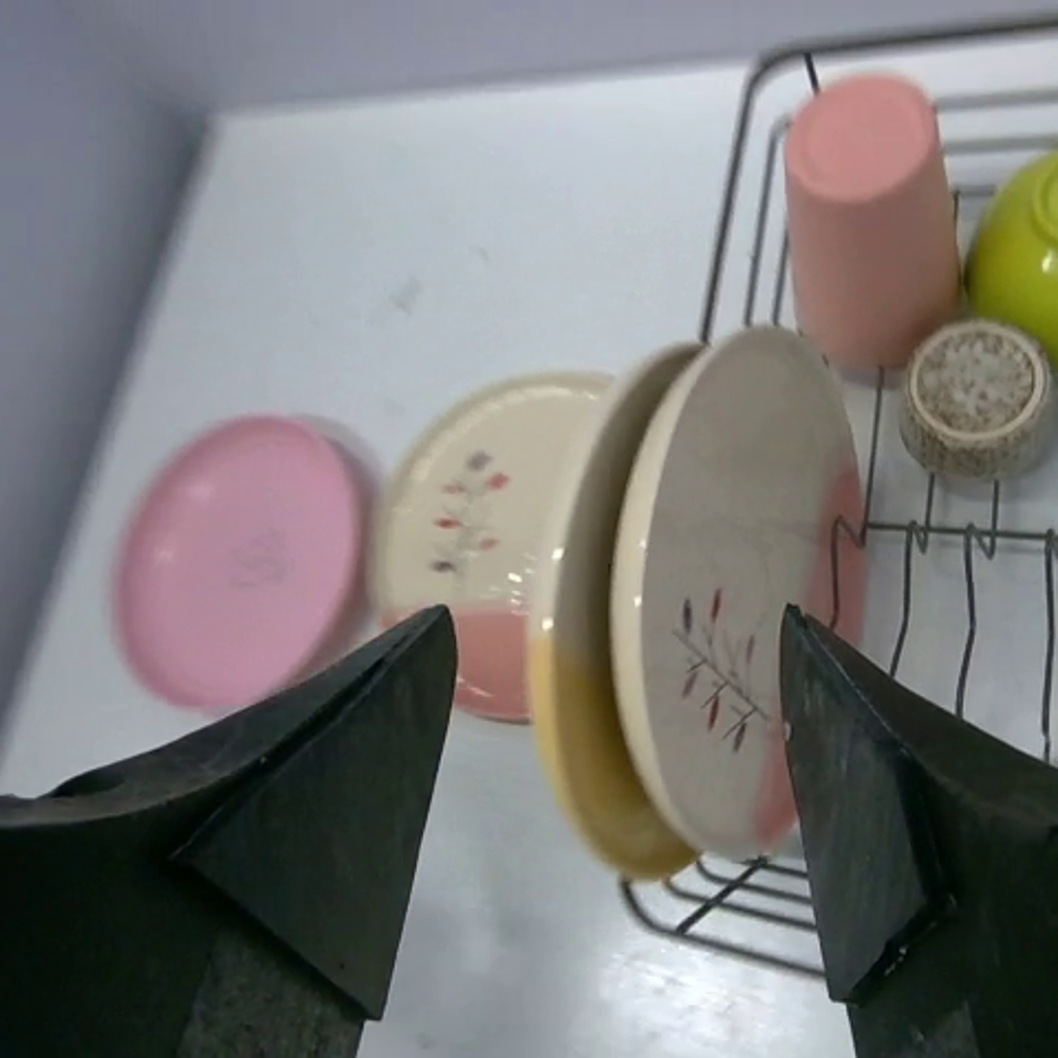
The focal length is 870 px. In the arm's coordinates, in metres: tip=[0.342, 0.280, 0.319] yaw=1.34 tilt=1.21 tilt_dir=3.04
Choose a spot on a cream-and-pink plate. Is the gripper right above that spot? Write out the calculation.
Cream-and-pink plate: at (461, 516)
Going straight down, the gripper lands at: (853, 742)
Offset right in the picture ≈ -0.225 m
Offset up in the picture ≈ 0.139 m
Picture right, in the arm's axes = (cos(yaw), sin(yaw)) = (cos(1.34), sin(1.34)) = (0.229, 0.973)
Picture up, in the arm's axes = (-sin(yaw), cos(yaw)) = (-0.973, 0.229)
Move = offset right × picture right + offset up × picture up = -0.225 × (0.229, 0.973) + 0.139 × (-0.973, 0.229) = (-0.187, -0.187) m
Target = tip + move = (0.342, 0.280) + (-0.187, -0.187) = (0.155, 0.093) m
Length of the move = √((-0.187)² + (-0.187)²) = 0.264 m
Lined up (within 0.02 m)? 0.264 ≥ 0.02, so no
